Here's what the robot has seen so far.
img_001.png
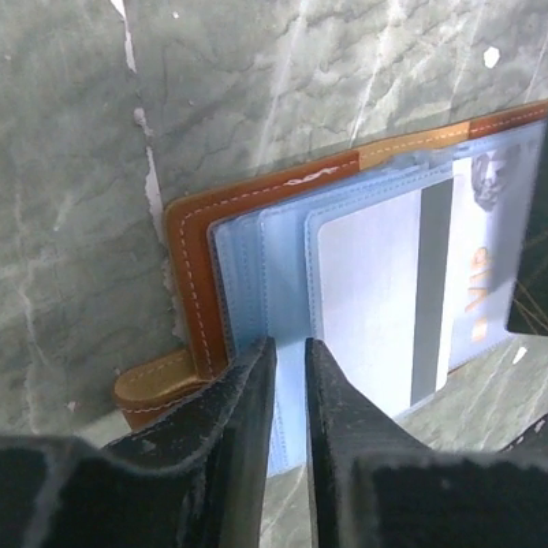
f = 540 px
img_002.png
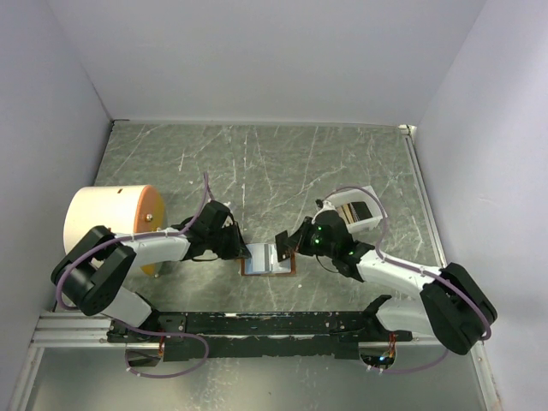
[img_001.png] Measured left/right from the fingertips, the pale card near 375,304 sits 0.7in right.
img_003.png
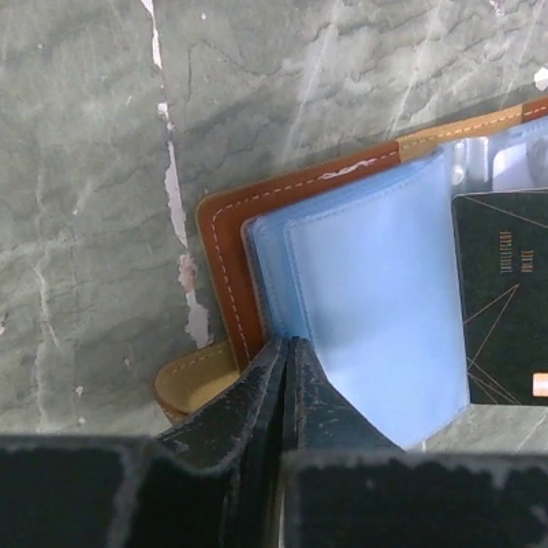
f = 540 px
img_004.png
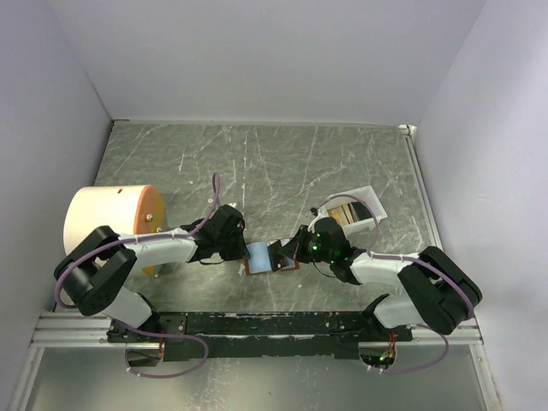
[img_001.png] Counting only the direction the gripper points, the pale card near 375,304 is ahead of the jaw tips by 0.7in.
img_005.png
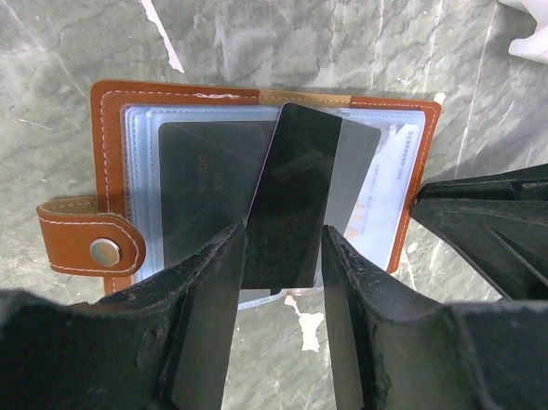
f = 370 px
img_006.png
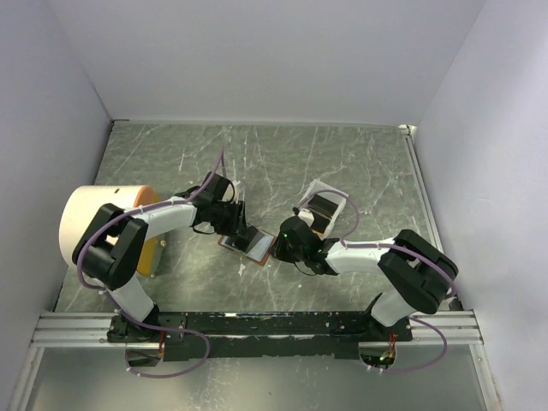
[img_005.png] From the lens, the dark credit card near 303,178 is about 6.3in away.
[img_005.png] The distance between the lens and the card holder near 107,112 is 4.7in.
